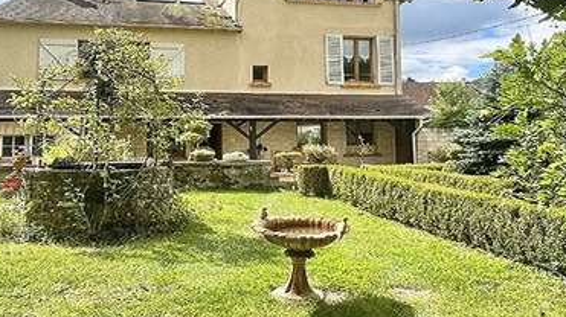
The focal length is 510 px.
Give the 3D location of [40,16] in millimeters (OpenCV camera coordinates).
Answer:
(-7717, -4582, 16245)

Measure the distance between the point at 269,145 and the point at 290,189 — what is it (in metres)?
4.01

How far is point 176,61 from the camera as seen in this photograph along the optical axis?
56.5ft

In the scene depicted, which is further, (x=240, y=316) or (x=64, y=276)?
(x=64, y=276)

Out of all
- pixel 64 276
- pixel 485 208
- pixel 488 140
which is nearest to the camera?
pixel 64 276

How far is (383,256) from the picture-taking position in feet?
23.2

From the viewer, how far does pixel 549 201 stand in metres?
5.07

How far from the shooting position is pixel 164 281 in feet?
19.4

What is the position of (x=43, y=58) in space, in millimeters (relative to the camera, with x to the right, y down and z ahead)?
(-7565, -3205, 16276)

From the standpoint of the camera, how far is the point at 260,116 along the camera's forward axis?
1612cm

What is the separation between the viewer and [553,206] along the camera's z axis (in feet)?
18.2

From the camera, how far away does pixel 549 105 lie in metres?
4.80

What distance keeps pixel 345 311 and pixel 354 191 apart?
6.99 metres

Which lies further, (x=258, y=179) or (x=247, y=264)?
(x=258, y=179)

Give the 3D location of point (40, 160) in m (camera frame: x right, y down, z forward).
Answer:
(-4.73, 0.01, 10.26)

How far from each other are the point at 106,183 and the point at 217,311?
3.88 m

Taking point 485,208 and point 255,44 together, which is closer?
point 485,208

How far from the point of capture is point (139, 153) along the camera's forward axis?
17222 millimetres

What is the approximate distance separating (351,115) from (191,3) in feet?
25.0

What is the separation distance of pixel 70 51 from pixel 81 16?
1422 mm

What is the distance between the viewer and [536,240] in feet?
20.8

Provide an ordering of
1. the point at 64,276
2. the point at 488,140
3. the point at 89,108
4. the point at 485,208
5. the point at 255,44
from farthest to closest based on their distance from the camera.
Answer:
the point at 255,44, the point at 488,140, the point at 89,108, the point at 485,208, the point at 64,276

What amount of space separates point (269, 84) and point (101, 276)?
1271cm
